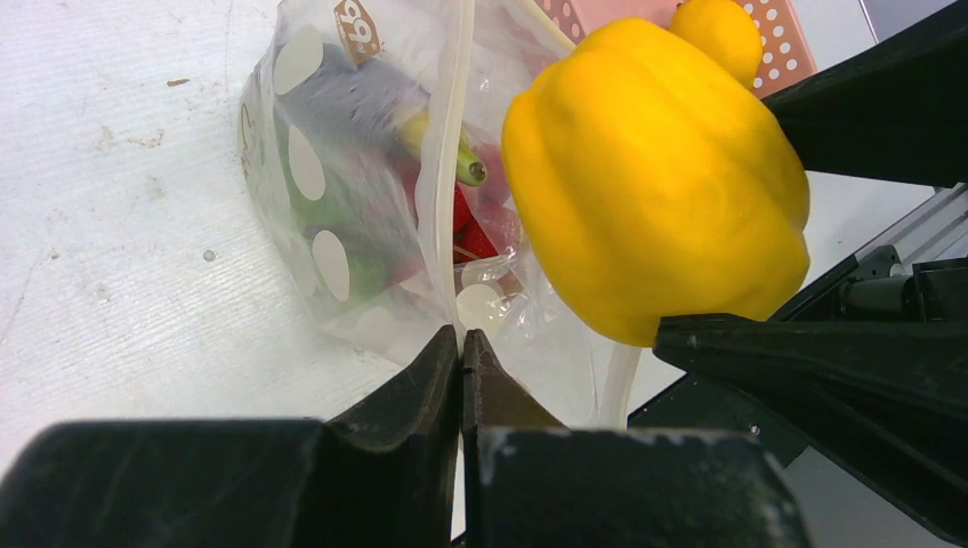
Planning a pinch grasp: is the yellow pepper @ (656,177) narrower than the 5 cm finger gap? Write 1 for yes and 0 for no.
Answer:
0
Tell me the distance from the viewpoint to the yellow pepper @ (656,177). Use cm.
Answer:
That's 11.6 cm.
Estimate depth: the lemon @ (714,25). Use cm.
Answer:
39.5 cm.
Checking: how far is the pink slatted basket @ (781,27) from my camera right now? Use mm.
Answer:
Close to 400 mm.
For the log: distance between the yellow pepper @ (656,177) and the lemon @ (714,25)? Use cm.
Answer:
It's about 36.5 cm.
